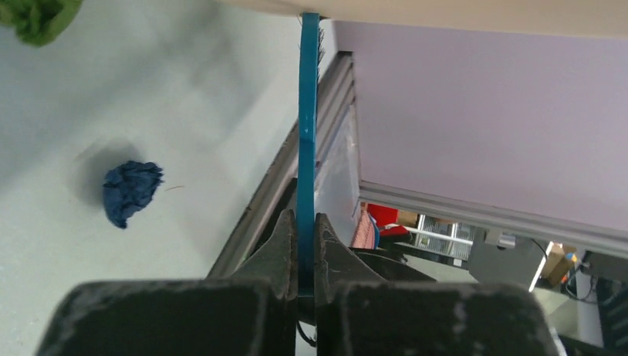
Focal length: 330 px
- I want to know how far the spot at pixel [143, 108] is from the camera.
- roughly 6.7 inches
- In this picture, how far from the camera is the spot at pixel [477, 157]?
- roughly 20.9 inches
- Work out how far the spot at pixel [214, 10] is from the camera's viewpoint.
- roughly 8.0 inches
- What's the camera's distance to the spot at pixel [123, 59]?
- roughly 6.1 inches
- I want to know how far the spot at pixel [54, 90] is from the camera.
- roughly 5.1 inches
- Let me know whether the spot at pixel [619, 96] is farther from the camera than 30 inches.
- no
